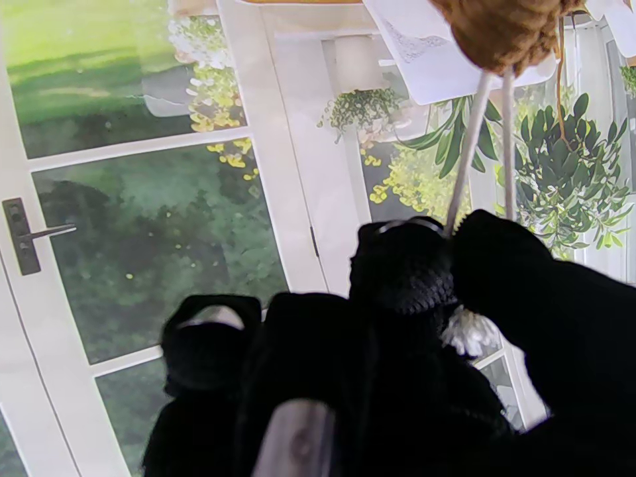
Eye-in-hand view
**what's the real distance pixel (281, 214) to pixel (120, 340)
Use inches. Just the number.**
9

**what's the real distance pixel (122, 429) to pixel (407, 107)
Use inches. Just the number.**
20

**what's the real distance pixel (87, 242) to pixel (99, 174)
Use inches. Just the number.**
3

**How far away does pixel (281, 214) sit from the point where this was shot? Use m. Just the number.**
0.44

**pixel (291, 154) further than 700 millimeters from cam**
No.

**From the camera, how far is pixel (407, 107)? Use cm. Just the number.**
47

